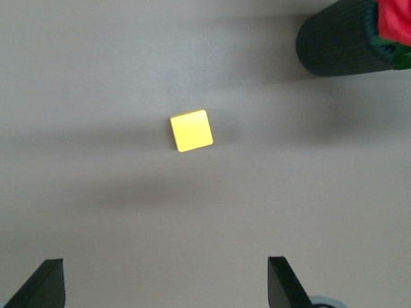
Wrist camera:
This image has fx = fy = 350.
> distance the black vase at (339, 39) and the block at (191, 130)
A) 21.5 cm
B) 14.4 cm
A) 21.5 cm
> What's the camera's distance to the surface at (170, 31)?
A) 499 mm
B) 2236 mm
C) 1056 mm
A) 499 mm
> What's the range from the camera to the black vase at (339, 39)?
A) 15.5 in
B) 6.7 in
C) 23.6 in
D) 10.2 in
A) 15.5 in
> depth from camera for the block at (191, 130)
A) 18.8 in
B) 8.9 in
A) 18.8 in
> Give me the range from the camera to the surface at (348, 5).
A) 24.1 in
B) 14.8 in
B) 14.8 in
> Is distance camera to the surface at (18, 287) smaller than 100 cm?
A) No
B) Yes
B) Yes
